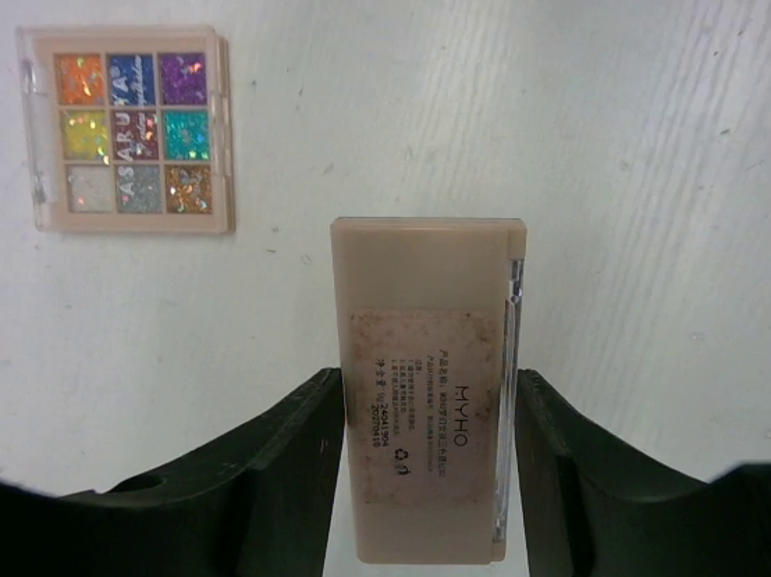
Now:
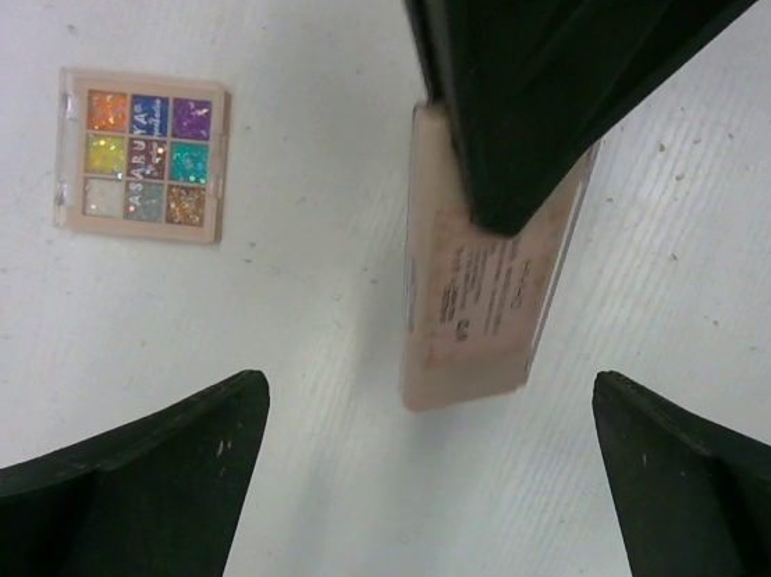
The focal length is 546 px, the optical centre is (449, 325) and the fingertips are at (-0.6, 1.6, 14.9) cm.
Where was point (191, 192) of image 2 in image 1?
[194, 171]
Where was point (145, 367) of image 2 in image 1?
[166, 387]
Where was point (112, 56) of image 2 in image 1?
[76, 6]
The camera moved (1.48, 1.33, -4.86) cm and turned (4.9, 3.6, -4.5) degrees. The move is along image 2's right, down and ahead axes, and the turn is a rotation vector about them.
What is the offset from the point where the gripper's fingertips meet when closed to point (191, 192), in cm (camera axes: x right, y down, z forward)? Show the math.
Same point in image 1: (194, 171)
Lens distortion: small
Without the rotation = (194, 171) rotated by (-4.9, -3.6, 4.5) degrees = (168, 195)
Shift in x = 168 - 191 = -23 px
Pixels from centre = 168 - 449 = -281 px
Depth = (focal length * move right - pixels from centre * move ahead) / shift = (546 * 1.48 - (-281) * (-4.86)) / (-23) = (808.08 - 1365.66) / (-23) = -557.58 / (-23) = 24.2 cm
Right of the camera = (x - centre x) * depth / focal length = (191 - 449) * 24.2 / 546 = -11.4 cm
Down from the camera = (y - centre y) * depth / focal length = (192 - 325) * 24.2 / 546 = -5.9 cm
Offset = (right, down, depth) - fingertips = (-11.4, -5.9, 24.2) - (-0.6, 1.6, 14.9) = (-10.8, -7.5, 9.3) cm
Would closing now pinch that exact spot? no
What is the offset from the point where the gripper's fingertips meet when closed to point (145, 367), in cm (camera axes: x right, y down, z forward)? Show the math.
Same point in image 1: (166, 387)
Lens distortion: small
Without the rotation = (166, 387) rotated by (-4.9, -3.6, 4.5) degrees = (111, 413)
Shift in y = 413 - 367 = 46 px
Pixels from centre = 413 - 325 = 88 px
Depth = (focal length * move down - pixels from centre * move ahead) / shift = (546 * 1.33 - 88 * (-4.86)) / 46 = (726.18 - (-427.68)) / 46 = 1153.86 / 46 = 25.1 cm
Right of the camera ~ -14.2 cm
Down from the camera ~ 2.0 cm
Offset = (right, down, depth) - fingertips = (-14.2, 2.0, 25.1) - (-0.6, 1.6, 14.9) = (-13.6, 0.4, 10.2) cm
Would closing now pinch that exact spot? no
